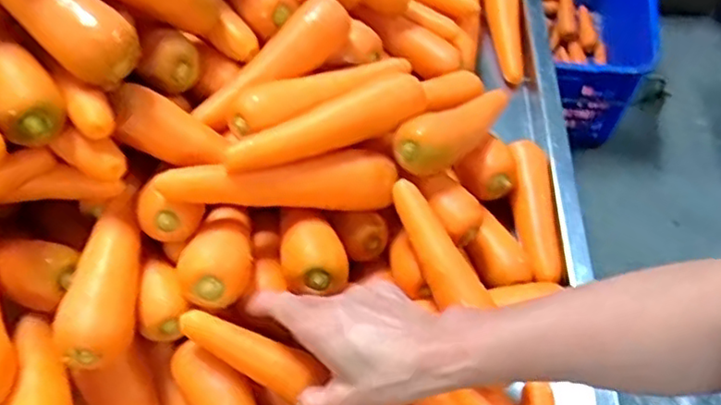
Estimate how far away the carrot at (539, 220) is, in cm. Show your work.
Edge pixels: (523, 139), (545, 282)
True span: about 13.7 cm
Span in the image = sqrt((545 - 523)^2 + (282 - 139)^2) = 145 px
Focal length: about 650 px
Depth = focal length * true span / span in the image = 650 * 13.7 / 145 = 61.4 cm
